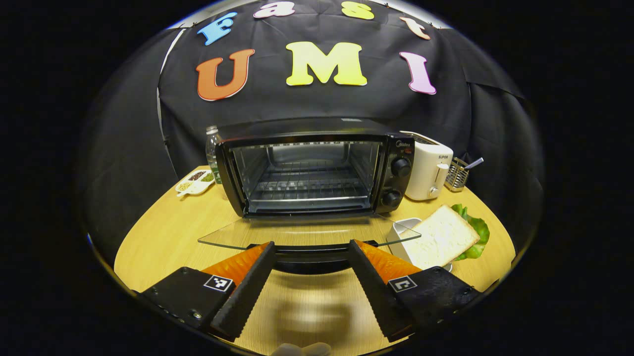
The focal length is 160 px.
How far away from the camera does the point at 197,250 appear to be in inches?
8.44

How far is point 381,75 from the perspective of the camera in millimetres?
473

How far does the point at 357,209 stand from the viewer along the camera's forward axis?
0.28m

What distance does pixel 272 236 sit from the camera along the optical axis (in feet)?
0.87

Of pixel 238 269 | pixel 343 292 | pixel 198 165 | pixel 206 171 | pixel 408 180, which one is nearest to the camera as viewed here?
pixel 238 269

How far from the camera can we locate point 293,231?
0.28 m

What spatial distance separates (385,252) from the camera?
112 mm

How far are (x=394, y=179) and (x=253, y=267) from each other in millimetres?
242

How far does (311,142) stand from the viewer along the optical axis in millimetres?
214

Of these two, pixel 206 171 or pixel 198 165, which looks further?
pixel 198 165

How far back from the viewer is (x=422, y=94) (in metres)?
0.49

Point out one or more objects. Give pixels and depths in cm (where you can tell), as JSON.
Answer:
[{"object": "table", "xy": [163, 242]}, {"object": "toaster", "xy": [427, 165], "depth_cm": 27.5}, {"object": "small white cup", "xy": [402, 228]}, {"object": "handle", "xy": [309, 250], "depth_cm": 14.1}, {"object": "oven door", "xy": [297, 232], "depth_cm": 27.3}, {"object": "seasoning tray", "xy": [195, 182], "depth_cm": 40.3}]

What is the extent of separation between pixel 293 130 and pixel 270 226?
0.20 m

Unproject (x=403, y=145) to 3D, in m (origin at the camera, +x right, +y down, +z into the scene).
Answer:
(0.136, -0.063, 0.211)

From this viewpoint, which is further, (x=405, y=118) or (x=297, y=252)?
(x=405, y=118)

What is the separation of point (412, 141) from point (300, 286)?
11.85 inches

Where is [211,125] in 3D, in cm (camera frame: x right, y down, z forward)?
(-45.0, -27.6, 54.0)

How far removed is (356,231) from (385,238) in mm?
57
